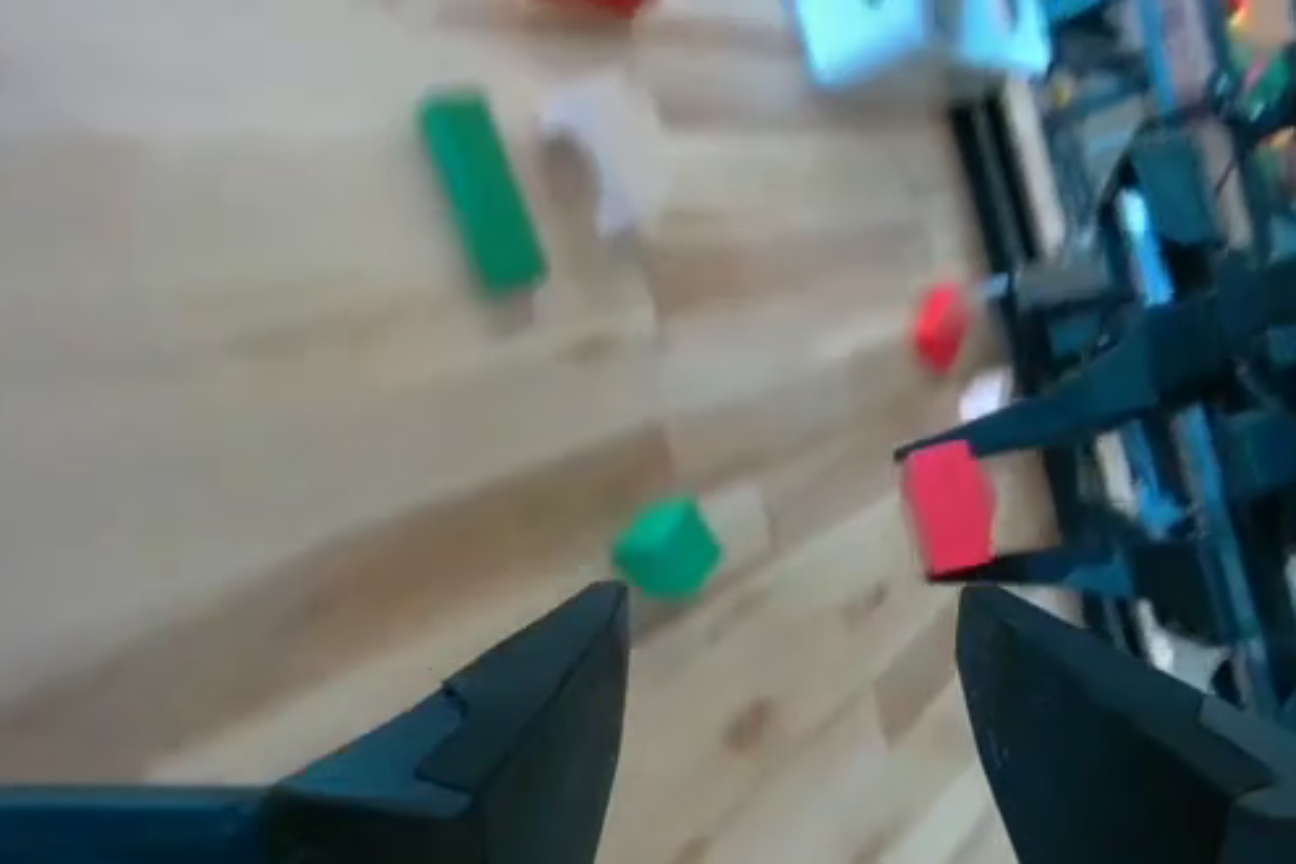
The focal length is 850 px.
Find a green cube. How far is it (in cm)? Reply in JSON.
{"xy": [663, 548], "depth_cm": 34.7}
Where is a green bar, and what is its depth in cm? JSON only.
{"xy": [454, 119], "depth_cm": 32.0}
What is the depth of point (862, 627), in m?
0.487
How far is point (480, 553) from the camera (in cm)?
31.8
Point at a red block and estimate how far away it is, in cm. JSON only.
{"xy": [943, 485], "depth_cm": 23.4}
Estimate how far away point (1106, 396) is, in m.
0.232
